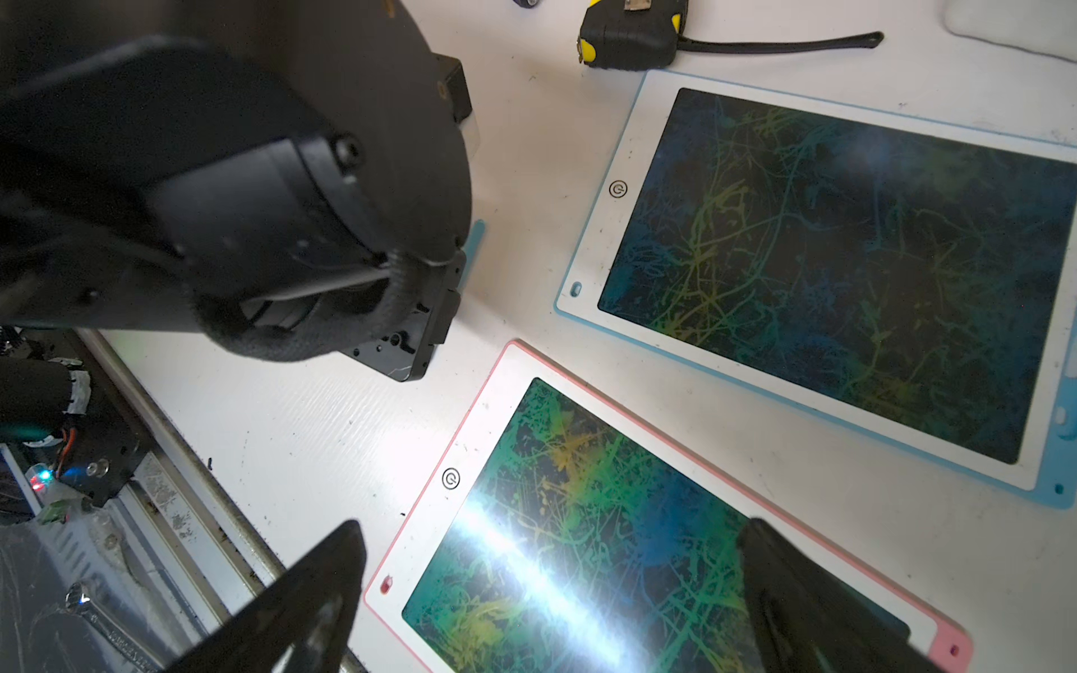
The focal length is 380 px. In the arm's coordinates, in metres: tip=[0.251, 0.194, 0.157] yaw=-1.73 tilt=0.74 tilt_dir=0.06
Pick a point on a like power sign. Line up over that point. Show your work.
Like power sign: at (451, 480)
Spot straight below the gripper: (587, 483)
Gap right in the image ≈ -0.090 m
Gap up in the image ≈ -0.001 m
Image right, in the arm's axes = (cos(yaw), sin(yaw)) = (cos(-1.73), sin(-1.73)) = (-0.159, -0.987)
Image up, in the arm's axes = (-sin(yaw), cos(yaw)) = (0.987, -0.159)
Move = gap right × image right + gap up × image up = -0.090 × (-0.159, -0.987) + (-0.001) × (0.987, -0.159) = (0.013, 0.089) m
Target = tip + move = (0.251, 0.194) + (0.013, 0.089) = (0.264, 0.283) m
Length of the move = √(0.013² + 0.089²) = 0.090 m
Already lined up (within 0.02 m)? 0.090 ≥ 0.02, so no
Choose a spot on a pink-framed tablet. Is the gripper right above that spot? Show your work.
Pink-framed tablet: at (582, 523)
Spot straight below the gripper: (587, 483)
Gap right in the image ≈ -0.004 m
Gap up in the image ≈ -0.021 m
Image right, in the arm's axes = (cos(yaw), sin(yaw)) = (cos(-1.73), sin(-1.73)) = (-0.159, -0.987)
Image up, in the arm's axes = (-sin(yaw), cos(yaw)) = (0.987, -0.159)
Move = gap right × image right + gap up × image up = -0.004 × (-0.159, -0.987) + (-0.021) × (0.987, -0.159) = (-0.020, 0.007) m
Target = tip + move = (0.251, 0.194) + (-0.020, 0.007) = (0.231, 0.201) m
Length of the move = √((-0.020)² + 0.007²) = 0.021 m
Lined up (within 0.02 m)? 0.021 ≥ 0.02, so no
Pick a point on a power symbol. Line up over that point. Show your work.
Power symbol: at (616, 189)
Spot straight below the gripper: (587, 483)
Gap right in the image ≈ 0.024 m
Gap up in the image ≈ 0.185 m
Image right, in the arm's axes = (cos(yaw), sin(yaw)) = (cos(-1.73), sin(-1.73)) = (-0.159, -0.987)
Image up, in the arm's axes = (-sin(yaw), cos(yaw)) = (0.987, -0.159)
Move = gap right × image right + gap up × image up = 0.024 × (-0.159, -0.987) + 0.185 × (0.987, -0.159) = (0.179, -0.053) m
Target = tip + move = (0.251, 0.194) + (0.179, -0.053) = (0.430, 0.141) m
Length of the move = √(0.179² + (-0.053)²) = 0.187 m
Already lined up (within 0.02 m)? 0.187 ≥ 0.02, so no
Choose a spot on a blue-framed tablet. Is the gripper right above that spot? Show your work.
Blue-framed tablet: at (816, 280)
Spot straight below the gripper: (587, 483)
Gap right in the image ≈ 0.140 m
Gap up in the image ≈ 0.114 m
Image right, in the arm's axes = (cos(yaw), sin(yaw)) = (cos(-1.73), sin(-1.73)) = (-0.159, -0.987)
Image up, in the arm's axes = (-sin(yaw), cos(yaw)) = (0.987, -0.159)
Move = gap right × image right + gap up × image up = 0.140 × (-0.159, -0.987) + 0.114 × (0.987, -0.159) = (0.090, -0.156) m
Target = tip + move = (0.251, 0.194) + (0.090, -0.156) = (0.341, 0.038) m
Length of the move = √(0.090² + (-0.156)²) = 0.180 m
Lined up (within 0.02 m)? 0.180 ≥ 0.02, so no
